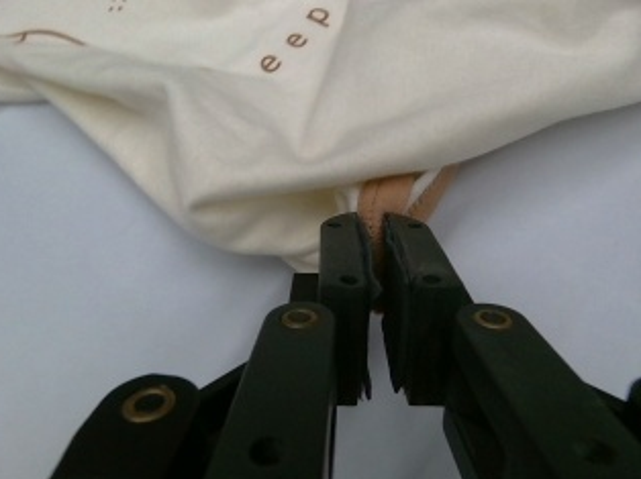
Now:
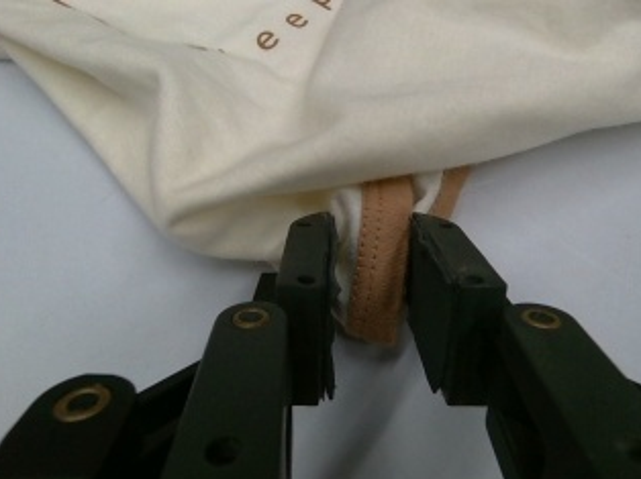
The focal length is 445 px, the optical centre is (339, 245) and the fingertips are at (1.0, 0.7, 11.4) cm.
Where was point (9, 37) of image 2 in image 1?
[39, 77]
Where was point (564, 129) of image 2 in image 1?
[562, 117]
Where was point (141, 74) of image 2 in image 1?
[152, 87]
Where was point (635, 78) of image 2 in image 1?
[630, 65]
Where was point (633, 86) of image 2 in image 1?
[629, 73]
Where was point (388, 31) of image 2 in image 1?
[392, 48]
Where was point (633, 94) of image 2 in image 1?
[629, 80]
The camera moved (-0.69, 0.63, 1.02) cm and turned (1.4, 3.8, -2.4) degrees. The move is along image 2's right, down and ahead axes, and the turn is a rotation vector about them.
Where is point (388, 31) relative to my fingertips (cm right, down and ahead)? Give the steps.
Same point in image 1: (392, 48)
Lens distortion: small
Corrected for the turn = (392, 48) rotated by (-1.4, -3.8, 2.4) degrees = (370, 64)
Parallax in y = 64 - 31 = 33 px
Pixels from centre = 64 - 245 = -181 px
Depth = (focal length · move down - pixels from centre · move ahead) / parallax = (445 · 0.63 - (-181) · 1.02) / 33 = (280.35 - (-184.62)) / 33 = 464.97 / 33 = 14.1 cm
Right of the camera = (x - centre x) · depth / focal length = (388 - 339) · 14.1 / 445 = 1.6 cm
Down from the camera = (y - centre y) · depth / focal length = (31 - 245) · 14.1 / 445 = -6.8 cm
Offset = (right, down, depth) - fingertips = (1.6, -6.8, 14.1) - (1.0, 0.7, 11.4) = (0.6, -7.5, 2.7) cm
If I closed now, would that point be between the fingertips? no
